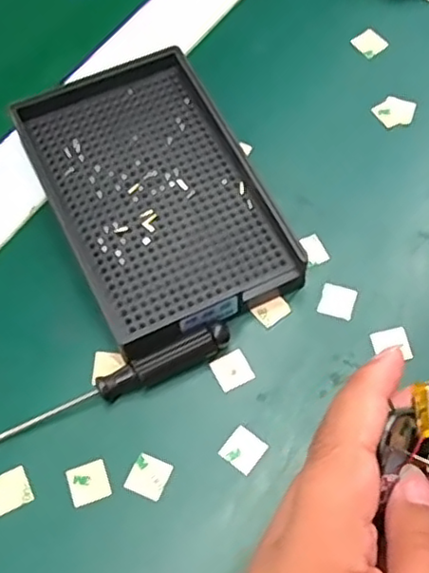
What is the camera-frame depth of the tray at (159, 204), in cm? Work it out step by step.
Edge pixels: (106, 70), (226, 320)
Physical size across the view ≈ 13.0 cm
Apparent size = √((226 − 106)² + (320 − 70)²) = 277 px
Focal length ≈ 650 px
Distance = focal length × physical size ÷ apparent size = 650 × 13.0 ÷ 277 = 30.5 cm
